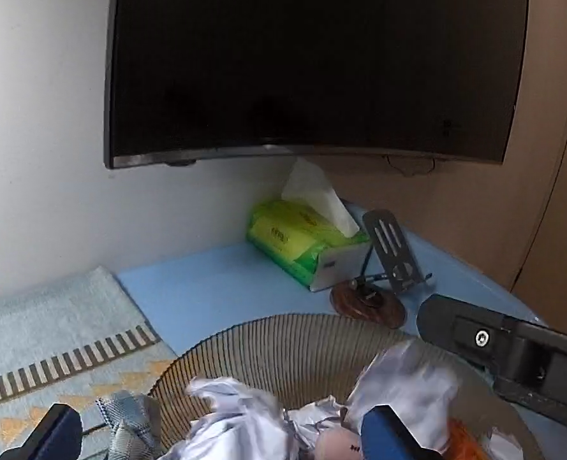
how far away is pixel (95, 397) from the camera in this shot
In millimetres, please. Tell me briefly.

250 millimetres or so.

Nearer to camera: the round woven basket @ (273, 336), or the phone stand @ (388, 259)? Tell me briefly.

The round woven basket.

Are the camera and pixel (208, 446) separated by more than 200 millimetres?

No.

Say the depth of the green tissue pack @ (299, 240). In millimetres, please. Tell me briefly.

Maybe 453 millimetres.

